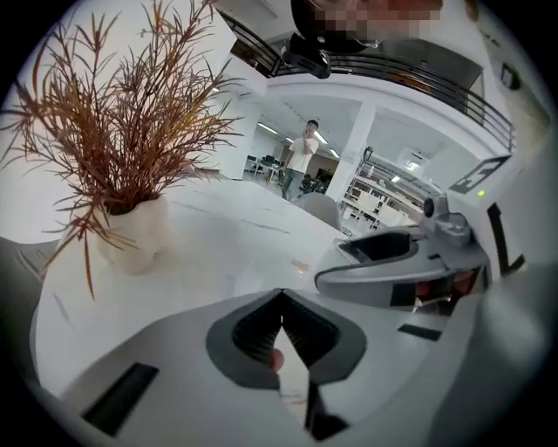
1. What is the distance between the camera and the spot at (247,202)?
Its depth is about 41.4 cm.
2. Pick the nearer of the spot at (312,205) and the spot at (319,157).
The spot at (312,205) is closer.
3. please estimate depth for the spot at (158,203)
Approximately 12.0 cm.
4. In this picture, how far from the camera is the spot at (161,209)?
Depth: 12.8 cm.
5. Give an estimate of the distance between the spot at (312,205) and the spot at (302,106).
Roughly 329.5 cm.
